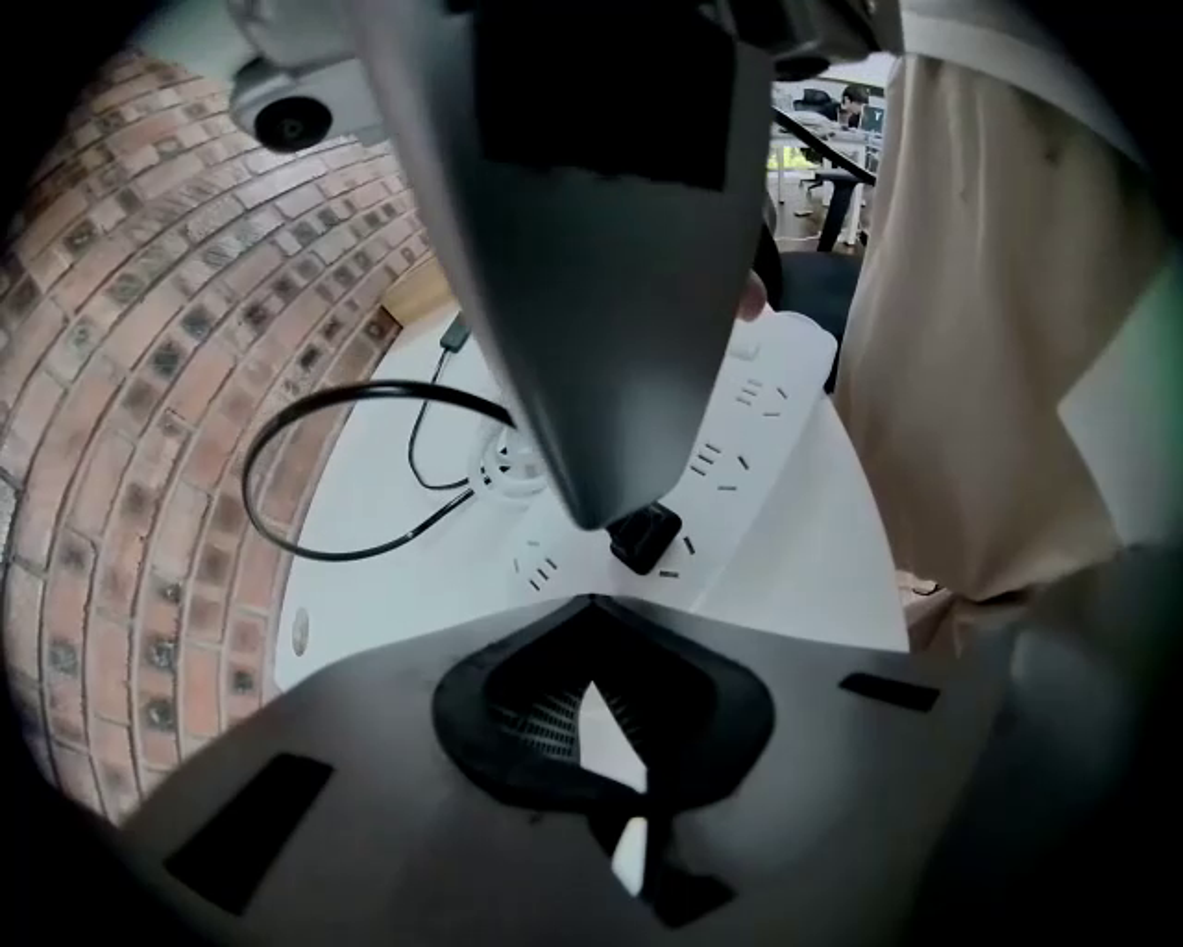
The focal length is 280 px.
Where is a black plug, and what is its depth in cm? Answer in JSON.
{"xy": [646, 537], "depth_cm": 10.1}
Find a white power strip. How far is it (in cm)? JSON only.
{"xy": [758, 417], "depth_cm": 11.5}
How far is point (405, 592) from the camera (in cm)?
17.6
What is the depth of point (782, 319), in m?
0.137
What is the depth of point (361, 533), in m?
0.228
